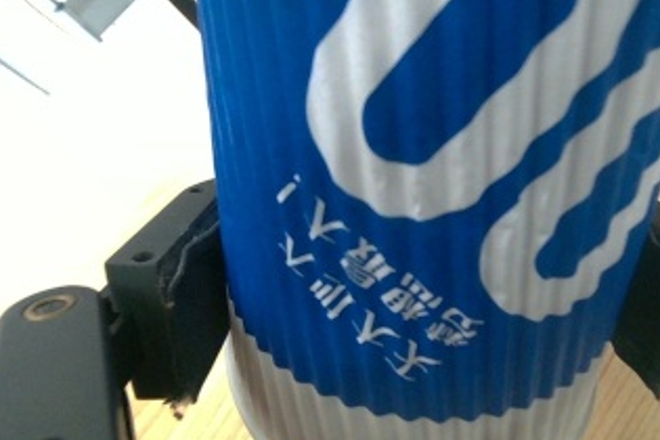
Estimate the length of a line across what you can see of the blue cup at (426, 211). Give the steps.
True size ≈ 6.3 cm
Edge pixels: (221, 211), (652, 211)
Size in the image = 652 − 221 = 431 px
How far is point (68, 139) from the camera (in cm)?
36.9
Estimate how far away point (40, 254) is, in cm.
30.0
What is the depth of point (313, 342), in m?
0.068
